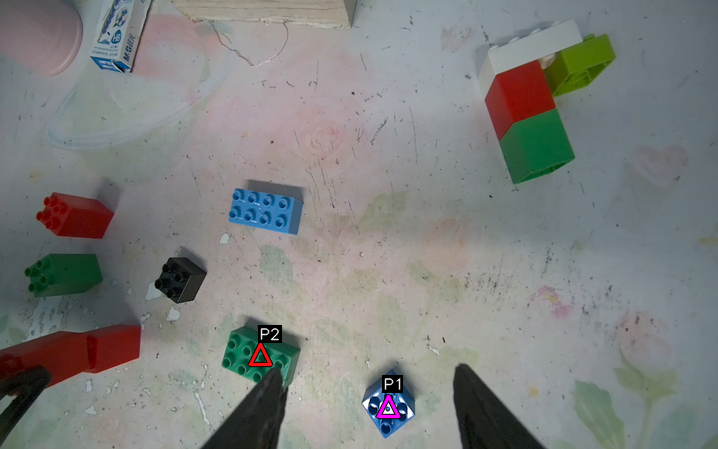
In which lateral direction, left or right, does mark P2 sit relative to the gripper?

Left.

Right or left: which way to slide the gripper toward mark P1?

Right.

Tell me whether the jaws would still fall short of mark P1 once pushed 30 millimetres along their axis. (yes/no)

Yes.

